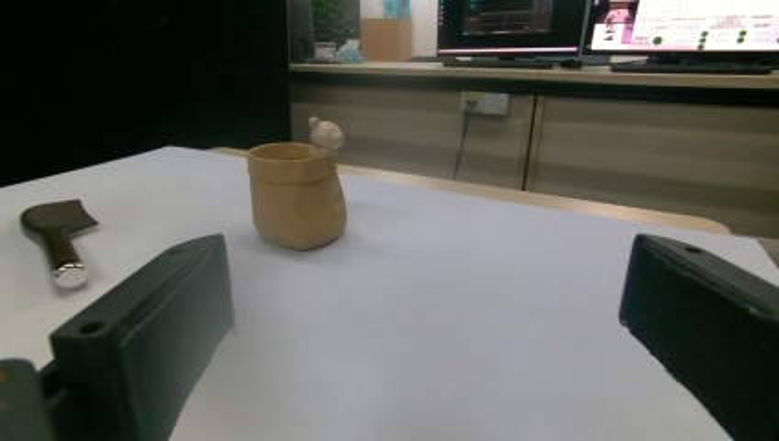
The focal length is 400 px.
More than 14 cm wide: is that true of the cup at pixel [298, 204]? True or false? false
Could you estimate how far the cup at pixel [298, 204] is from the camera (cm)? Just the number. 32.5
